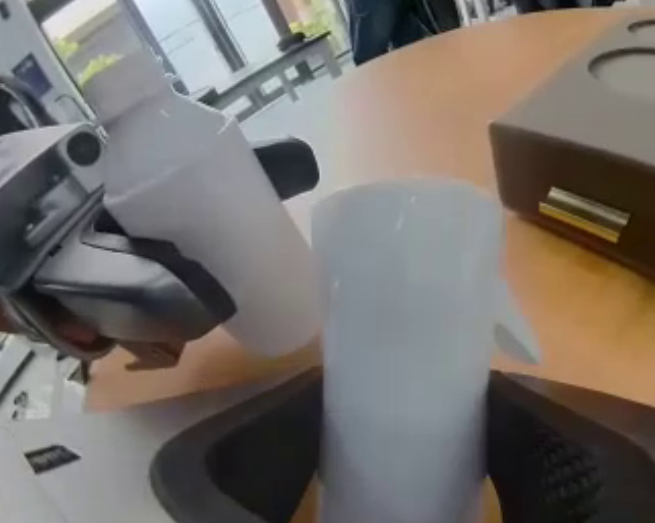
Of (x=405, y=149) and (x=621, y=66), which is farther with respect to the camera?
(x=405, y=149)

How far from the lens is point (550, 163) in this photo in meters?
0.138

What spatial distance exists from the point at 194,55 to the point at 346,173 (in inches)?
211.08

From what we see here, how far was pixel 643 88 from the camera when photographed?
10.8cm

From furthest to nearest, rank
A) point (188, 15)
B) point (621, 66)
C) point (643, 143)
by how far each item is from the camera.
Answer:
point (188, 15)
point (621, 66)
point (643, 143)

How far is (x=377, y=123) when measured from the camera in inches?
16.86

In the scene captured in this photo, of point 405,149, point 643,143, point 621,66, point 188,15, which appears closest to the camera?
point 643,143

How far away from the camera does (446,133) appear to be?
0.324m

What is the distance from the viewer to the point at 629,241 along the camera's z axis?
0.388 feet

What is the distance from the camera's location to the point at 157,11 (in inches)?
141.92

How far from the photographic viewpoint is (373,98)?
507 mm

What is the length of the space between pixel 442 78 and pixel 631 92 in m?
0.387

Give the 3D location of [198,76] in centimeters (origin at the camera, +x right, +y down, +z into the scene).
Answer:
(-220.0, -282.2, 438.6)

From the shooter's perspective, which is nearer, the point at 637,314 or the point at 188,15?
the point at 637,314

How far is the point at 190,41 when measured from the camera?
4064mm

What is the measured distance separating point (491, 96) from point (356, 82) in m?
0.385

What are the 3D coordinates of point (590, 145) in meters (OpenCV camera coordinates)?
(0.131, -0.056, 0.110)

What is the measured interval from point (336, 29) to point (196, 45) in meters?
2.624

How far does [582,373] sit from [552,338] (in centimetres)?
2.6

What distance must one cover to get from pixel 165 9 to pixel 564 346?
577.4cm

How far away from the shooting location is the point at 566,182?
13.5 centimetres

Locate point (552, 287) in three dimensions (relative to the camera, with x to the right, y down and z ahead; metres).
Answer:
(0.136, 0.021, 0.157)

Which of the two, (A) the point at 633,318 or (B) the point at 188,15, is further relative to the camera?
(B) the point at 188,15
